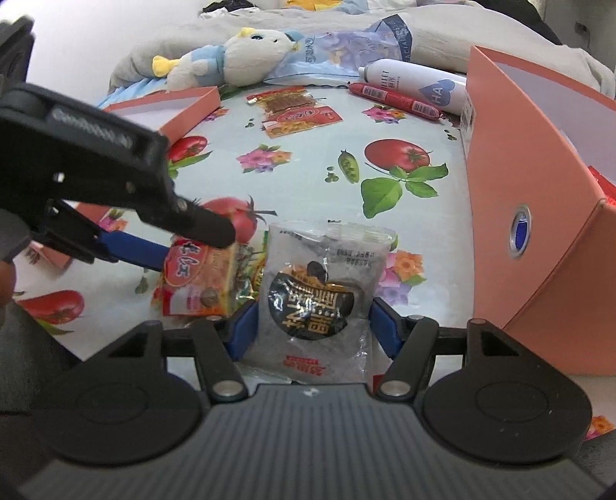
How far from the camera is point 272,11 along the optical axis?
25.40 inches

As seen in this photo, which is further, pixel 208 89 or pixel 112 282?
pixel 208 89

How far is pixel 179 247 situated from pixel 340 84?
36.6cm

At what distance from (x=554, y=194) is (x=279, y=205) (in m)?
0.20

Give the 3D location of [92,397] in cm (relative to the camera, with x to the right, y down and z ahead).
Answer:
(-4.9, 3.6, 4.1)

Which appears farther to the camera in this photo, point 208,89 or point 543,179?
point 208,89

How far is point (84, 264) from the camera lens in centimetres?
20.2

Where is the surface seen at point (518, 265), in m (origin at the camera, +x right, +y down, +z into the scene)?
(0.093, 0.013, 0.104)

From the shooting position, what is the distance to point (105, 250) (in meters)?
0.15

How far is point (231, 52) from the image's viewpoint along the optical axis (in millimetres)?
380

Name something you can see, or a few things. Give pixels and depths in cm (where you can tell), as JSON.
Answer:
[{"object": "red sausage stick", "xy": [397, 100], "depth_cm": 34.6}, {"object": "orange box lid", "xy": [169, 112]}, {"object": "plush toy", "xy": [231, 58], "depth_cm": 38.2}, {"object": "white bottle", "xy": [416, 83], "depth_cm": 33.1}, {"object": "grey-and-black snack packet", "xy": [320, 292], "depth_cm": 12.8}, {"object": "blue packet", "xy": [347, 50], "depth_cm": 40.1}]

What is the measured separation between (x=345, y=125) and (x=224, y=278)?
0.807 feet

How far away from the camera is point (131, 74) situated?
0.62m

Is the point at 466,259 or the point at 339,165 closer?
the point at 466,259

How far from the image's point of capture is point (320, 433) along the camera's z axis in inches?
1.73

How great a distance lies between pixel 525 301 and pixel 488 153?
0.13 metres

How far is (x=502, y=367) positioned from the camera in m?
0.06

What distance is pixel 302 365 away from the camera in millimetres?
121
